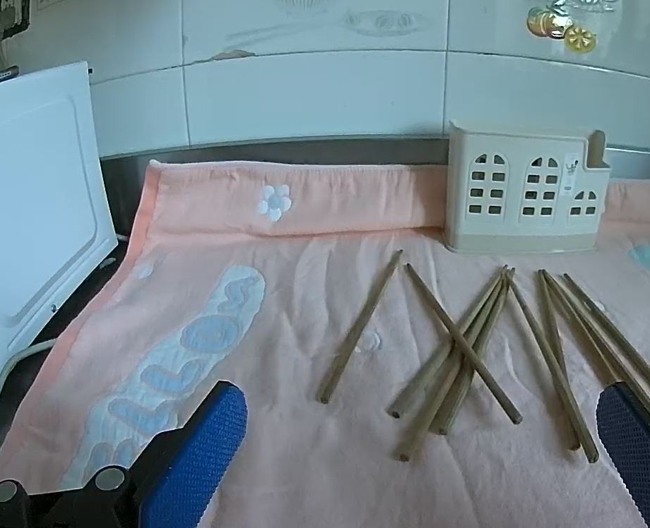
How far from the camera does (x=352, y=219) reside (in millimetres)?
519

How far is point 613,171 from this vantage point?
1.570 feet

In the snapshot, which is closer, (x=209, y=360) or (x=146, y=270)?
(x=209, y=360)

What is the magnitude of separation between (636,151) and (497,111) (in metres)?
0.211

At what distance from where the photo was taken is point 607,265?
426 mm

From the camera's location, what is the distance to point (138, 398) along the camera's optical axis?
0.308 m

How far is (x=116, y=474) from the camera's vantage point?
7.3cm

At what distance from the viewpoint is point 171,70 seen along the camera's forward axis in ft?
1.633

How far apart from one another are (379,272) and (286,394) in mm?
186

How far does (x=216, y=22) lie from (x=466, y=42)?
0.306 metres

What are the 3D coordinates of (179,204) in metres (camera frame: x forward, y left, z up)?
(0.521, 0.184, 0.073)

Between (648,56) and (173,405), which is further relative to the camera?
(648,56)

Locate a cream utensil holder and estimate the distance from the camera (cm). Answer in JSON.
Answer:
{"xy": [528, 189], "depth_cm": 42.9}

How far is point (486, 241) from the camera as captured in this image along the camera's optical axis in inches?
18.30

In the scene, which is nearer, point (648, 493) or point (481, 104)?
point (648, 493)

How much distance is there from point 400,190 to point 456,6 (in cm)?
23.6

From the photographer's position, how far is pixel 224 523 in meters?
0.214

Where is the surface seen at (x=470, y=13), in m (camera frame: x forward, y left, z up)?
(0.436, -0.158, 0.302)
